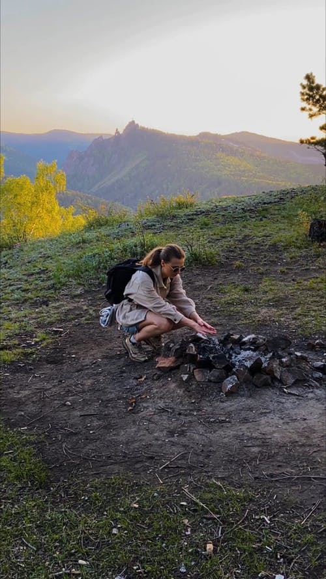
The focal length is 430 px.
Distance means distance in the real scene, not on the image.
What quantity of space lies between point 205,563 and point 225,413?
4.25 ft

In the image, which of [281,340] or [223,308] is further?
[223,308]

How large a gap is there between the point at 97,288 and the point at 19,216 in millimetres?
19023

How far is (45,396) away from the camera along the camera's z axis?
12.6 ft

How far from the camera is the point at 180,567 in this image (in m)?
2.08

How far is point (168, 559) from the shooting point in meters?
2.12

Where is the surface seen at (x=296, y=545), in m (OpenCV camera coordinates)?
(0.68, 1.30, 2.18)

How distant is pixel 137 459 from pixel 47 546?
0.82 m

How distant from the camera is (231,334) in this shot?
425cm

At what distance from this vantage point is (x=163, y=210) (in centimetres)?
1248

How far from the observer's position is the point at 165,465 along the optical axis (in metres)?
2.82

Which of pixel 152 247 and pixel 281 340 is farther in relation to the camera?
pixel 152 247

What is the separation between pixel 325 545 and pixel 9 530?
167cm

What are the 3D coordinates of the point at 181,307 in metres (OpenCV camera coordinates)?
(0.18, 0.18, 4.23)

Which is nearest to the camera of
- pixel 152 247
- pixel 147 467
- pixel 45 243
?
pixel 147 467

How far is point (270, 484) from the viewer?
8.59ft

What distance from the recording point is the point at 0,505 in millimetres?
2553

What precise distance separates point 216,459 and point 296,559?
2.71 feet

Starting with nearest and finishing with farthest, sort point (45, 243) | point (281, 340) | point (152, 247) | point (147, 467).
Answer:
point (147, 467) < point (281, 340) < point (152, 247) < point (45, 243)

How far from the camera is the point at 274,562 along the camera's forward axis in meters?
2.09

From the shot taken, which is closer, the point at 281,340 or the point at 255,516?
the point at 255,516

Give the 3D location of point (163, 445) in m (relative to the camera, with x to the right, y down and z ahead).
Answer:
(0.01, 1.10, 3.02)

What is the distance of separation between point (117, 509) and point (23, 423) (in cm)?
131
